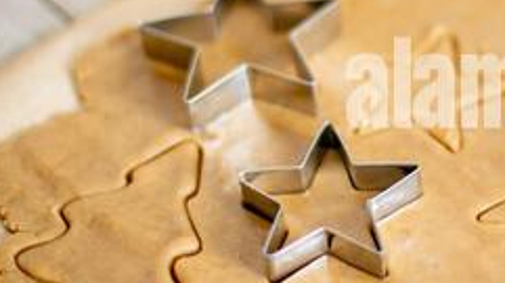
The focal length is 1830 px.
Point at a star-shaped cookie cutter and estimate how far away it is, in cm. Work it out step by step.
Pixel: (244, 76)
Edges: (149, 57), (338, 32)
Size in the image = √((338 - 149)² + (57 - 32)²) = 191 px
True size ≈ 7.7 cm
Distance = focal length × true size / size in the image = 1830 × 7.7 / 191 = 73.8 cm
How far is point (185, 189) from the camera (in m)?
0.70
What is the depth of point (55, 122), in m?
0.73
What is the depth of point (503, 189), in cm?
70.0
